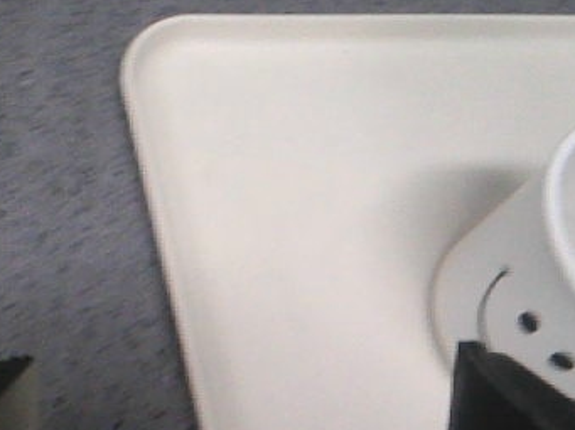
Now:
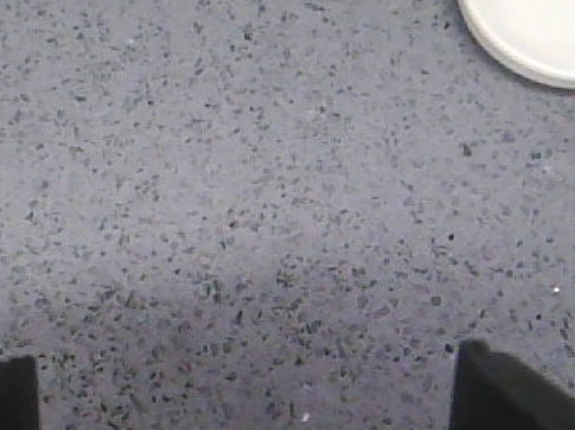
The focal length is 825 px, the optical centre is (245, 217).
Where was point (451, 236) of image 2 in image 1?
out of view
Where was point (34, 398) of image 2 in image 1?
on the gripper
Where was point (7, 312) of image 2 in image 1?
out of view
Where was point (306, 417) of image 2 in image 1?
out of view
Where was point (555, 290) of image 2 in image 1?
out of view
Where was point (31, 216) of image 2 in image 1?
out of view
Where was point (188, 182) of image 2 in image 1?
out of view
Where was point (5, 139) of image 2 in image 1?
out of view
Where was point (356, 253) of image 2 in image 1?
out of view
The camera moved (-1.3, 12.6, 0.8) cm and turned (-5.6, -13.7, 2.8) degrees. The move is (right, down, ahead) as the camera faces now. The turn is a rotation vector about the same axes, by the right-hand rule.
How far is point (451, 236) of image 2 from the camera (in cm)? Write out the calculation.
In image 1: out of view, so can't triangulate
Depth ≈ 23.5 cm
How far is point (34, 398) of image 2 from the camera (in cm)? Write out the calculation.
In image 1: it moves with the camera, so can't triangulate
Depth ≈ 10.9 cm
